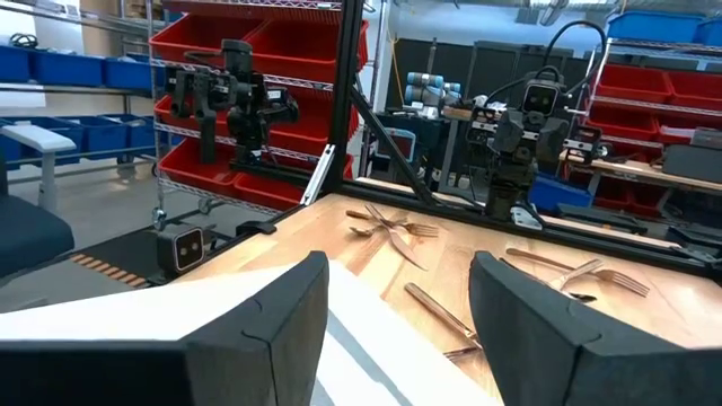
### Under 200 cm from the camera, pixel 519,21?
No.

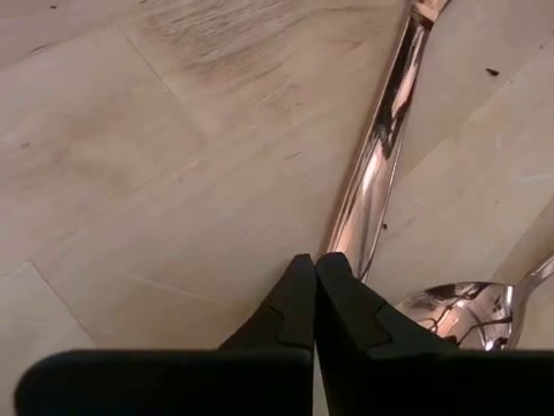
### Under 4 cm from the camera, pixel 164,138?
No.

